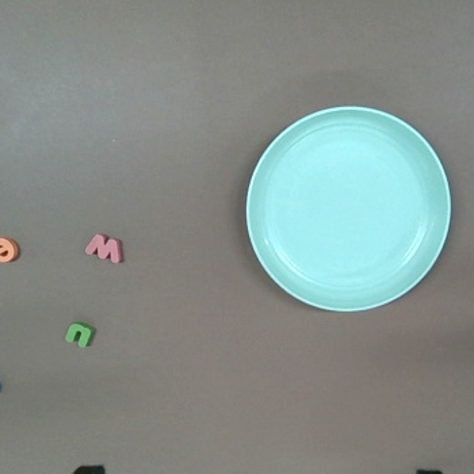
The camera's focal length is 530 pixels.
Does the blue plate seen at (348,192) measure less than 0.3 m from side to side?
yep
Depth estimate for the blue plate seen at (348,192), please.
0.53 m, roughly.
